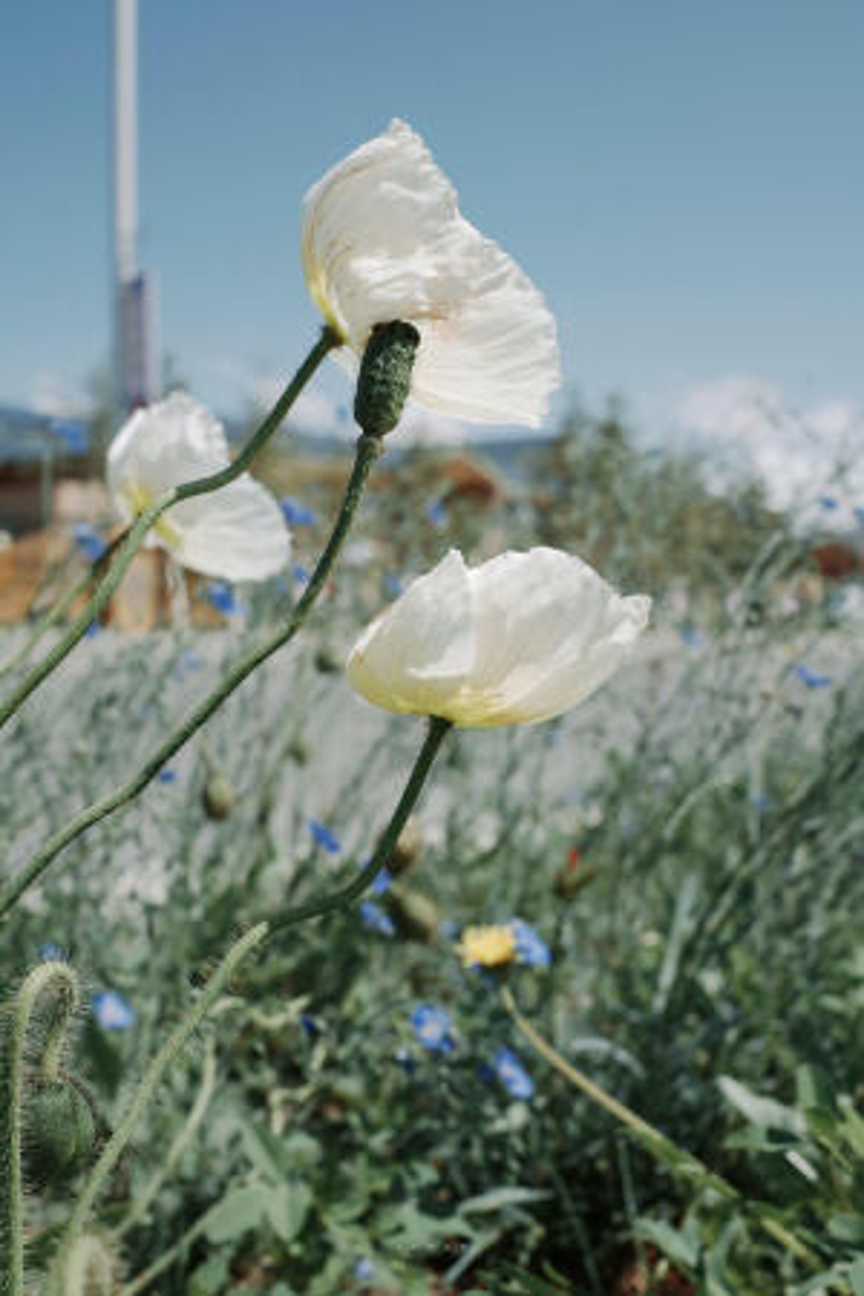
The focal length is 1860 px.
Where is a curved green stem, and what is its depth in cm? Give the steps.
Pixel: (658, 1139)
Opposite edges: (502, 997), (819, 1268)
Apparent size = √((819 - 502)² + (1268 - 997)²) = 417 px
Real size ≈ 10.9 cm
Distance from the camera = focal length · real size / apparent size = 1860 · 10.9 / 417 = 48.6 cm
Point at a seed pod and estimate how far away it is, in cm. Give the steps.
Pixel: (384, 375)
Opposite edges: (370, 436), (398, 321)
Apparent size = √((398 - 370)² + (436 - 321)²) = 118 px
Real size ≈ 1.9 cm
Distance from the camera = focal length · real size / apparent size = 1860 · 1.9 / 118 = 29.9 cm
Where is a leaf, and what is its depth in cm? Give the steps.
Pixel: (502, 1199)
Opposite edges: (459, 1208), (551, 1193)
Apparent size = √((551 - 459)² + (1208 - 1193)²) = 93 px
Real size ≈ 2.6 cm
Distance from the camera = focal length · real size / apparent size = 1860 · 2.6 / 93 = 52.0 cm
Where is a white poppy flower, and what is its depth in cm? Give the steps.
Pixel: (427, 283)
Opposite edges: (332, 168), (540, 421)
Apparent size = √((540 - 332)² + (421 - 168)²) = 328 px
Real size ≈ 5.3 cm
Distance from the camera = focal length · real size / apparent size = 1860 · 5.3 / 328 = 30.1 cm
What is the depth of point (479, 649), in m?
0.304
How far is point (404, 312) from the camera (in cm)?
30.2
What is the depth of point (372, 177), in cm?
29.7
